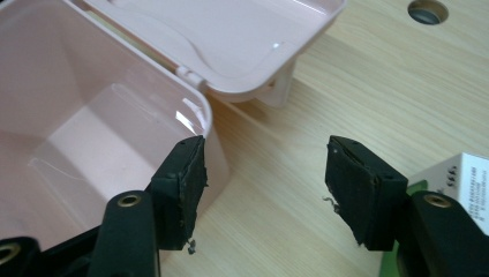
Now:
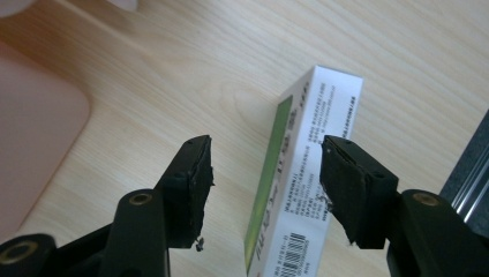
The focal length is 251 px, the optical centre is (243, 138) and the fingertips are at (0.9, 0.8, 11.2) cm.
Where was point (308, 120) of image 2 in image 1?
[465, 197]
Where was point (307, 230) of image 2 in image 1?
out of view
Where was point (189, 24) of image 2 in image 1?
[313, 120]
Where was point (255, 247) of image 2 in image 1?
out of view
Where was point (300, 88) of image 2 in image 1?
[441, 171]
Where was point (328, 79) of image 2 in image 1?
[477, 164]
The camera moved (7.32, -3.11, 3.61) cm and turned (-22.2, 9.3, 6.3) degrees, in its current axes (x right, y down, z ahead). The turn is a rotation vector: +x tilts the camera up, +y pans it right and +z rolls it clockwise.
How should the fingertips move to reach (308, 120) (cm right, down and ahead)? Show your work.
Match in image 1: (465, 197)
Lens distortion: small
Corrected for the turn = (465, 197) rotated by (22.2, -9.3, -6.3) degrees = (401, 77)
Disparity in x = 401 − 308 = 93 px
Pixels from centre = 401 − 243 = 158 px
Depth = (focal length × move right − pixels from centre × move ahead) ÷ disparity = (251 × 7.32 − 158 × 3.61) ÷ 93 = (1837.32 − 570.38) ÷ 93 = 1266.94 ÷ 93 = 13.6 cm
Right of the camera = (x − centre x) × depth ÷ focal length = (308 − 243) × 13.6 ÷ 251 = 3.5 cm
Down from the camera = (y − centre y) × depth ÷ focal length = (120 − 138) × 13.6 ÷ 251 = -1.0 cm
From the fingertips = (right, down, depth) − fingertips = (3.5, -1.0, 13.6) − (0.9, 0.8, 11.2) = (2.6, -1.8, 2.4) cm
If I closed now, would that point be between the fingertips? no
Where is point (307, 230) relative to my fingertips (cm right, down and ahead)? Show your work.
Match in image 1: out of view, so can't triangulate
Depth by eye ≈ 13.4 cm
Right of the camera = (x − centre x) × depth ÷ focal length = (307 − 243) × 13.4 ÷ 251 = 3.4 cm
Down from the camera = (y − centre y) × depth ÷ focal length = (230 − 138) × 13.4 ÷ 251 = 4.9 cm
From the fingertips = (right, down, depth) − fingertips = (3.4, 4.9, 13.4) − (0.9, 0.8, 11.2) = (2.5, 4.1, 2.2) cm
If I closed now, would that point be between the fingertips? no
